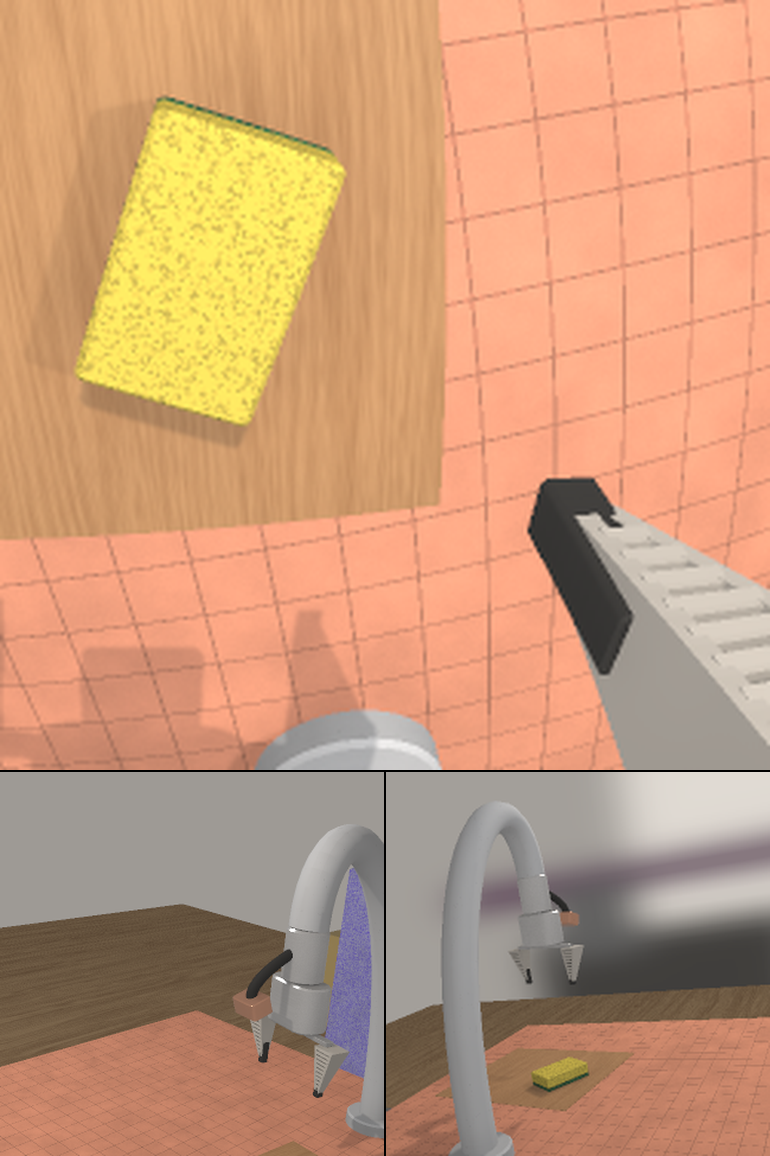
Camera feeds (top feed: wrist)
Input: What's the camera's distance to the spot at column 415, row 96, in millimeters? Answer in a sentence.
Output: Measured from the camera, the spot at column 415, row 96 is 275 millimeters away.
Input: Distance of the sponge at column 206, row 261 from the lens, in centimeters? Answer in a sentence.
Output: The estimated depth of the sponge at column 206, row 261 from the camera is 25.9 centimeters.
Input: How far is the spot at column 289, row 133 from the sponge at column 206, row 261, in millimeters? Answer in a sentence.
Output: The spot at column 289, row 133 and the sponge at column 206, row 261 sit about 51 millimeters from each other.
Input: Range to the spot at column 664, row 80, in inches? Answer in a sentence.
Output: The camera is separated from the spot at column 664, row 80 by 11.4 inches.
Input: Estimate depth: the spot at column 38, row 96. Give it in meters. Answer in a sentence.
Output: Along the camera's viewing axis, the spot at column 38, row 96 is 0.250 meters out.
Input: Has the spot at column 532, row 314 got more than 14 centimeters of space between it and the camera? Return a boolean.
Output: True
